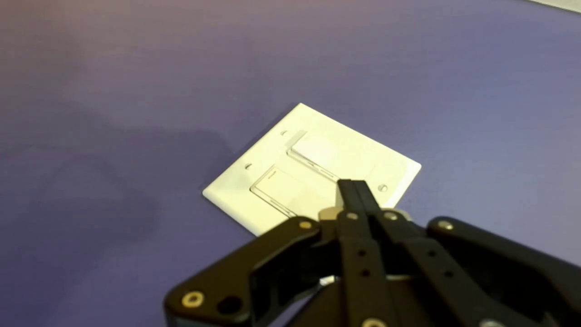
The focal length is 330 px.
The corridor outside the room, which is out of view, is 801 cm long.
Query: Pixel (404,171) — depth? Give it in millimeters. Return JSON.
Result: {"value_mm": 265}
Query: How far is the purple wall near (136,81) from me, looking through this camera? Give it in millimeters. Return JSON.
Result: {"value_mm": 348}
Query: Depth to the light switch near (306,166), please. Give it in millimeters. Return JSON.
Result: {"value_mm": 272}
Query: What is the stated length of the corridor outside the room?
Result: 801 cm
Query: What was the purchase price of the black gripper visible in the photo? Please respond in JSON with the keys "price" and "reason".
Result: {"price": null, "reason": "The price cannot be determined from the photo."}
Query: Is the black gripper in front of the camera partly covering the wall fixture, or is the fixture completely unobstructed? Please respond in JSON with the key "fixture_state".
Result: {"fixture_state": "partly covered"}
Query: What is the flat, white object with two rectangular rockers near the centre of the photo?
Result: It is a light switch plate with two rocker switches.
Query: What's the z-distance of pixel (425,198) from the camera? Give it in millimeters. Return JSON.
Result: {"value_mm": 255}
